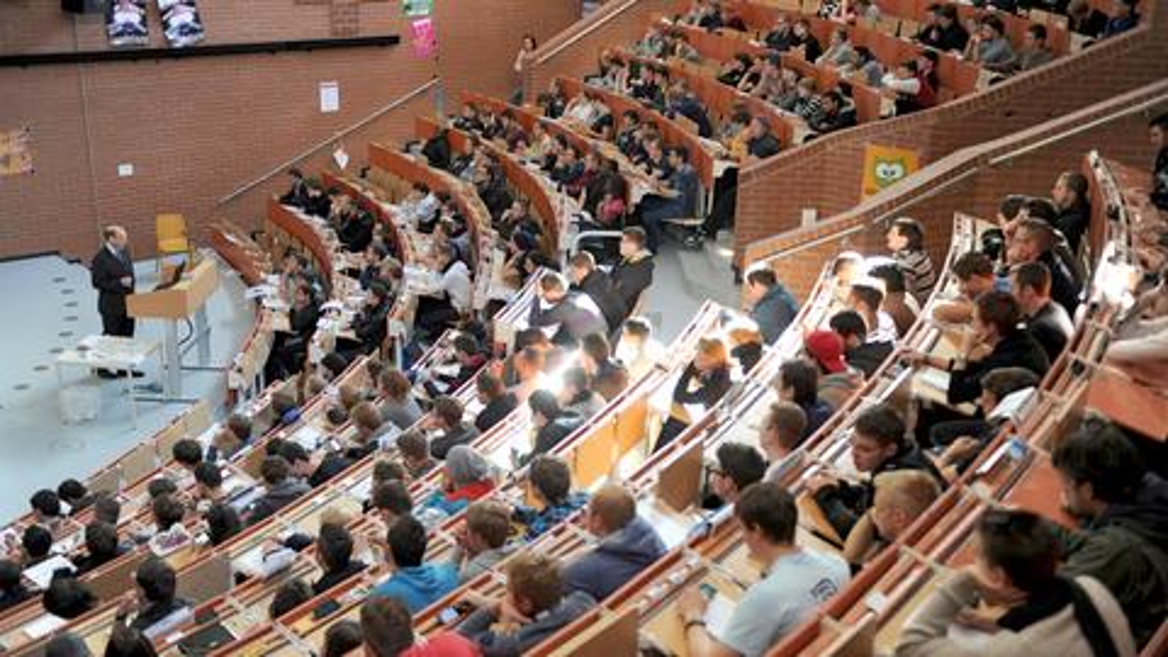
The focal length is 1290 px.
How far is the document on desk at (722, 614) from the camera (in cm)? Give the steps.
Opposite edges: (728, 596), (709, 631)
Physical size ~ 12.8 cm
Size in the image = sqrt((728 - 709)**2 + (631 - 596)**2) = 40 px
Distance from the camera = focal length * physical size / size in the image = 1290 * 12.8 / 40 = 412.8 cm
